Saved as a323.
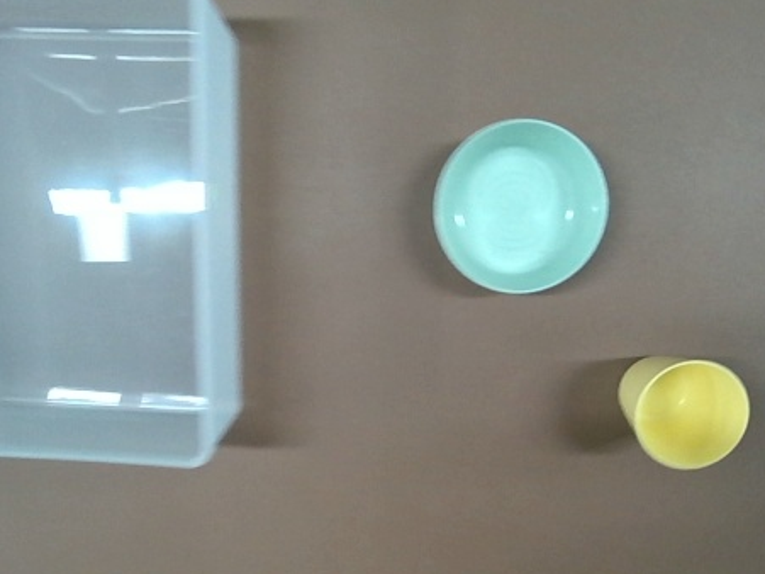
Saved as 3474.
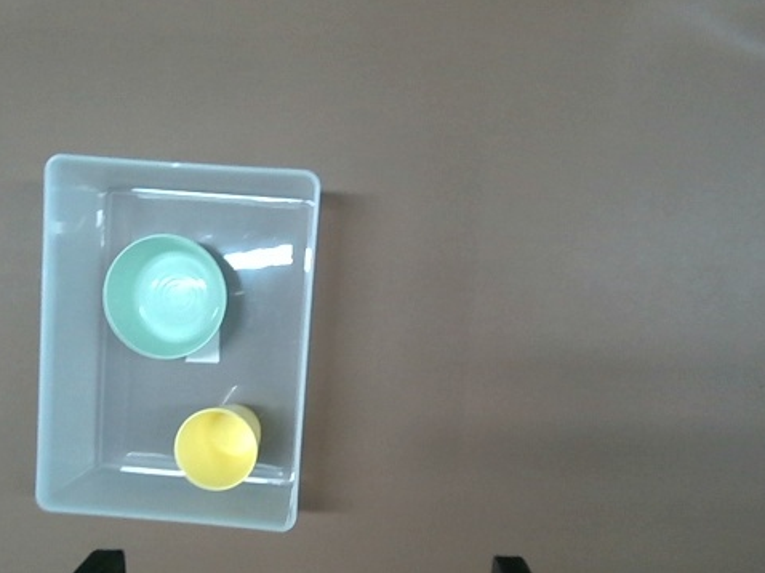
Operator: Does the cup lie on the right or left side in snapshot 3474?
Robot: left
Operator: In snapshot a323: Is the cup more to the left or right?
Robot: right
